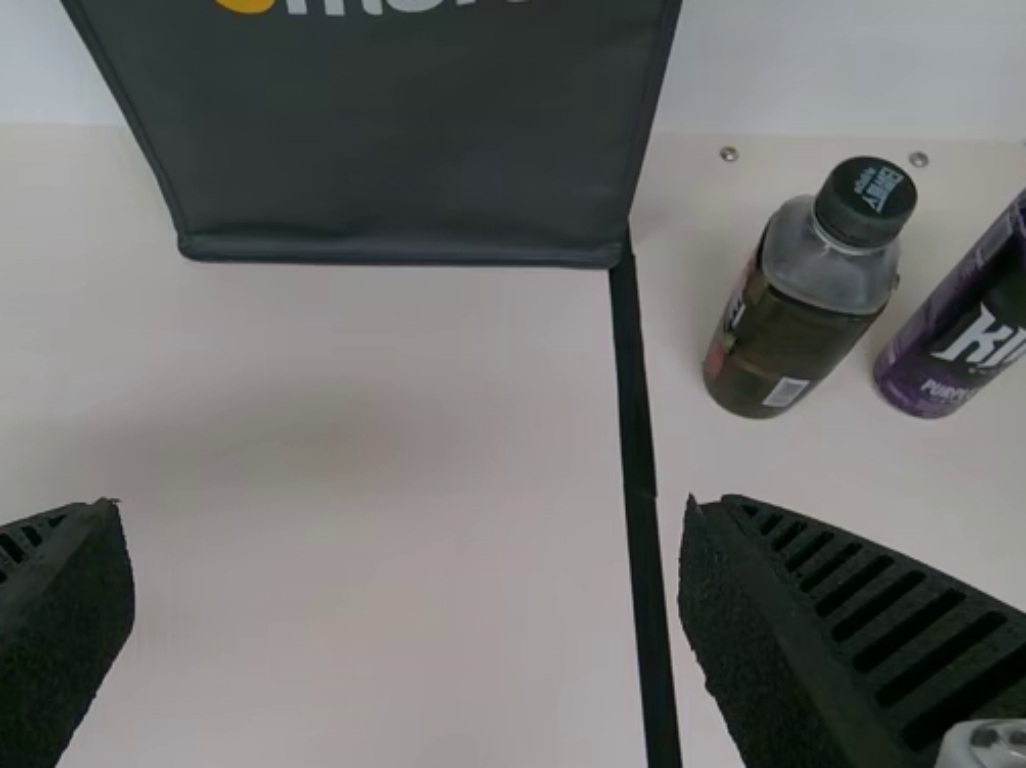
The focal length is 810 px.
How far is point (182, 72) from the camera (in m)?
0.410
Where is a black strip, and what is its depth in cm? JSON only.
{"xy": [646, 632], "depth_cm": 43.8}
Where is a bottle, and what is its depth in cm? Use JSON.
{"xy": [818, 280], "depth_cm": 38.2}
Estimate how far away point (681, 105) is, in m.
0.578
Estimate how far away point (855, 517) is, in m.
0.469
